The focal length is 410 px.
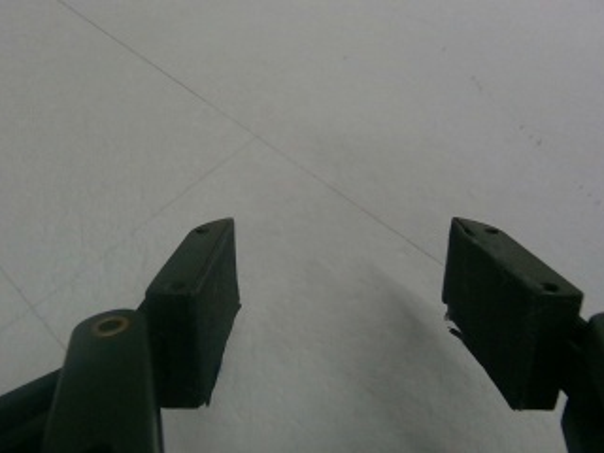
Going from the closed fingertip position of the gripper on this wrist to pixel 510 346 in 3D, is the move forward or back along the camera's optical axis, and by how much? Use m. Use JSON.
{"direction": "back", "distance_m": 0.038}

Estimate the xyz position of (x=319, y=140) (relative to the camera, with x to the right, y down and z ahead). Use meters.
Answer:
(0.007, -0.033, 0.157)

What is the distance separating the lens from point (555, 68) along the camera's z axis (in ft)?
0.596

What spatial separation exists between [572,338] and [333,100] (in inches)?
5.03

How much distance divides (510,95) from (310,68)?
0.282 feet

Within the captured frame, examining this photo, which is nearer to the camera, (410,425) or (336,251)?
(410,425)

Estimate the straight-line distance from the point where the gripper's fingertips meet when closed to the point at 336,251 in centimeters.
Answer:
1.9

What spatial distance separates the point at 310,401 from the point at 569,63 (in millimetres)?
185

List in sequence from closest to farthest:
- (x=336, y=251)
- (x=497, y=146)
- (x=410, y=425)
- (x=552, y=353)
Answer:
1. (x=552, y=353)
2. (x=410, y=425)
3. (x=336, y=251)
4. (x=497, y=146)

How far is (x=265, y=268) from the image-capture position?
0.129 meters

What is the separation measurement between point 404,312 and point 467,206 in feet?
0.153

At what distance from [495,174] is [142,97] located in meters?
0.142

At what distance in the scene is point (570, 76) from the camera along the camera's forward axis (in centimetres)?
17.9

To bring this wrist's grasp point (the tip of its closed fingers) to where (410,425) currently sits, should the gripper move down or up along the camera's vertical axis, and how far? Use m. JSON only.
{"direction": "down", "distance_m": 0.045}

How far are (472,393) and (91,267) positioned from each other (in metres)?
0.118

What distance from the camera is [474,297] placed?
84mm

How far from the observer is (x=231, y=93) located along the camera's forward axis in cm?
17.1

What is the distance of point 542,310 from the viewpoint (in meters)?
0.067

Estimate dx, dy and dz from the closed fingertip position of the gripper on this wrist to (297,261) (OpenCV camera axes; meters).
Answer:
(-0.011, 0.005, 0.018)

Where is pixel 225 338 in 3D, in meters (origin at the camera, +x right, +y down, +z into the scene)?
(-0.016, 0.024, 0.087)

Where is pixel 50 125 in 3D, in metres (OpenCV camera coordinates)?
(-0.099, -0.040, 0.161)

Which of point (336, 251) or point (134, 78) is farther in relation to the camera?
point (134, 78)

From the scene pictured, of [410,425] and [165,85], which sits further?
[165,85]

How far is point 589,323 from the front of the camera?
6.6 cm

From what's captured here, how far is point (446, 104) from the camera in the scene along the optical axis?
168mm

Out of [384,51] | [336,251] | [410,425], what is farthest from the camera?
[384,51]

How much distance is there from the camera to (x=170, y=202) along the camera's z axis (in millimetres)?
142
